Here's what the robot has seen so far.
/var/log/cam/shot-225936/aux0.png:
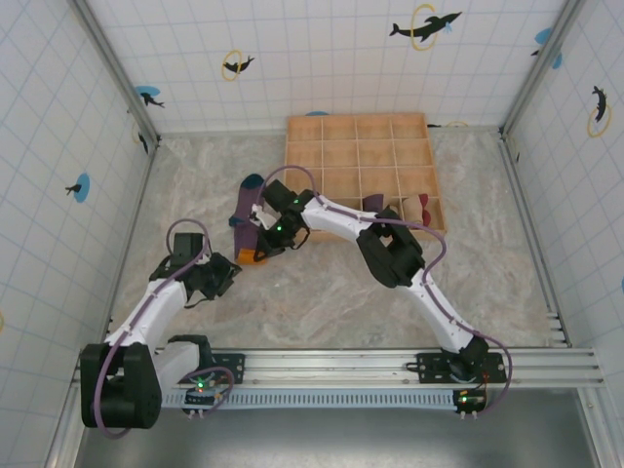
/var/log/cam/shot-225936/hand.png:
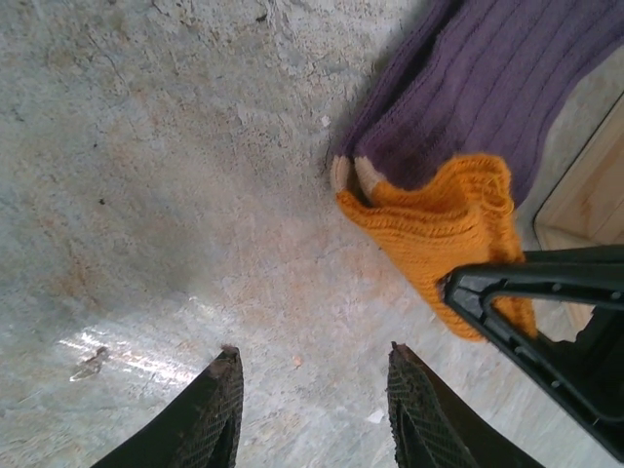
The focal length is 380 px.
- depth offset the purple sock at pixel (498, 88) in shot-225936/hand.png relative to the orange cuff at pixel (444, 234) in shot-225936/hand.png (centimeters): 4.0
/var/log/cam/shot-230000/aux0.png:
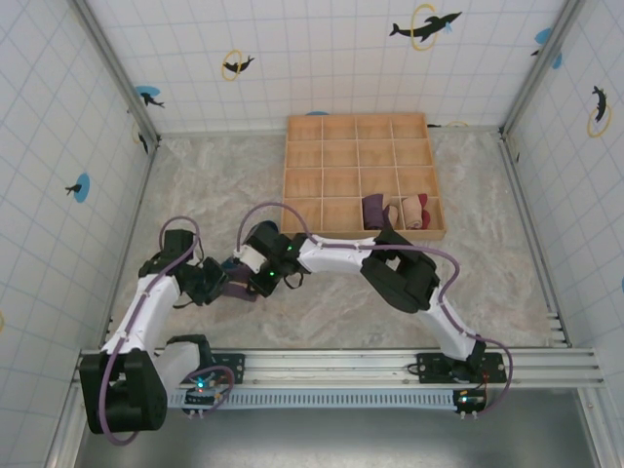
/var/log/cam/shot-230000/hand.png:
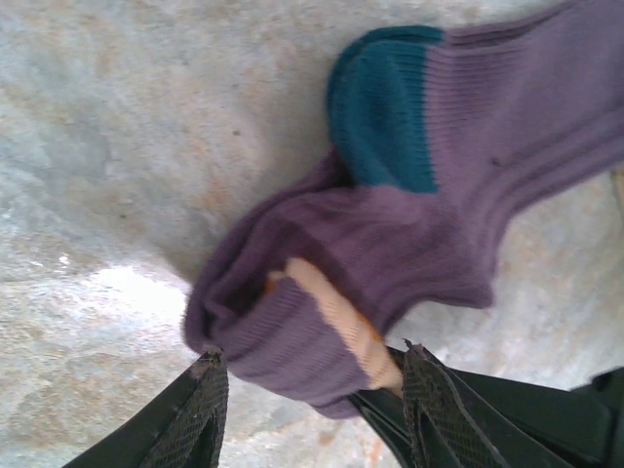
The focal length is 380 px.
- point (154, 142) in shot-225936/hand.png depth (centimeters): 8.9
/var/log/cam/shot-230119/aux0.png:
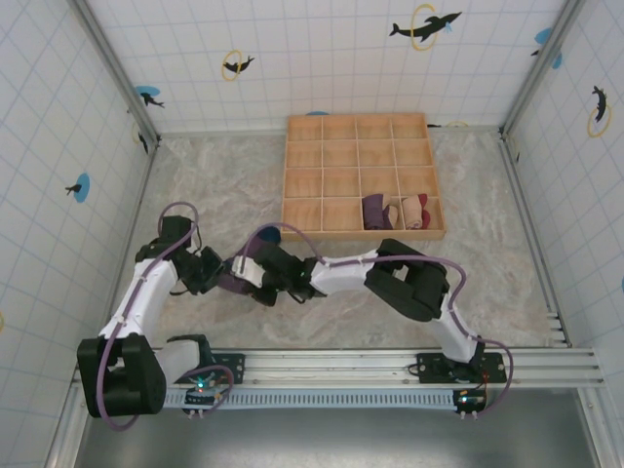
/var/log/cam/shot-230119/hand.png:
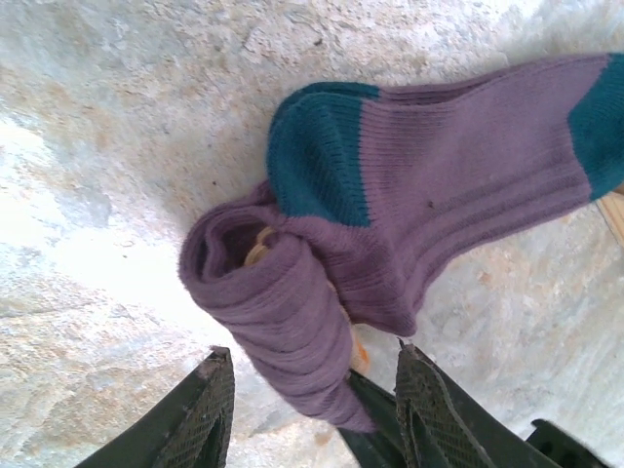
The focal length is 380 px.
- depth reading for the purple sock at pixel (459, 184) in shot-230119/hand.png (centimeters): 16.4
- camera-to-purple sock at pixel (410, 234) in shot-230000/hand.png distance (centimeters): 13.5
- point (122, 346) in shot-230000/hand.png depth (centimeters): 12.1
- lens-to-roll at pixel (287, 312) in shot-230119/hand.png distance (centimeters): 11.6
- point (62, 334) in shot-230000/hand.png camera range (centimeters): 11.1
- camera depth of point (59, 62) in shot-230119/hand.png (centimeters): 10.2
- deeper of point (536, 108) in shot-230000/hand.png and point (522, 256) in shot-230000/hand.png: point (522, 256) in shot-230000/hand.png
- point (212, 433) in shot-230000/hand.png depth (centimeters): 8.3
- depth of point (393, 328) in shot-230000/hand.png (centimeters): 17.5
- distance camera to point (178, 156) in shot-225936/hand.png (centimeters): 9.3
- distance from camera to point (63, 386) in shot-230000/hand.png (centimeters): 11.8
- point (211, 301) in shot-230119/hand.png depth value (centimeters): 11.5
